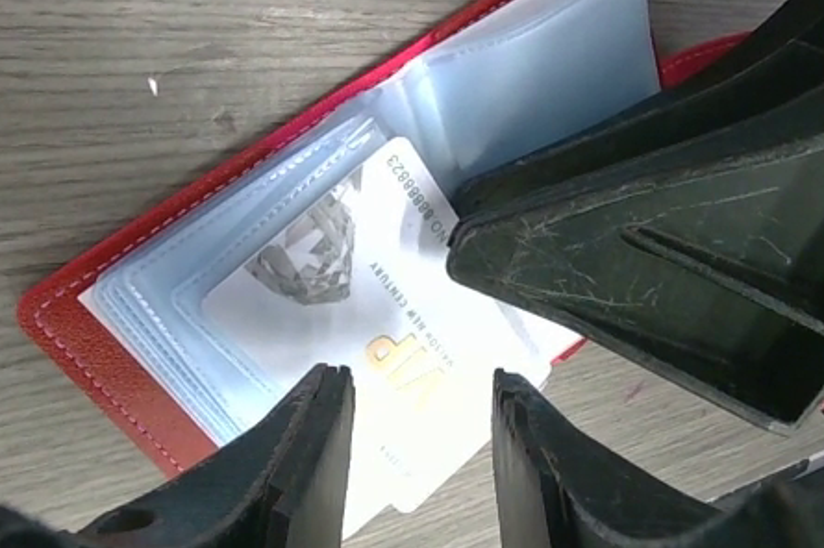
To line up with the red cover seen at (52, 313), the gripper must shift left.
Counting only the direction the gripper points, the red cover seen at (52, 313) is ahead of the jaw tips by 0.7cm.
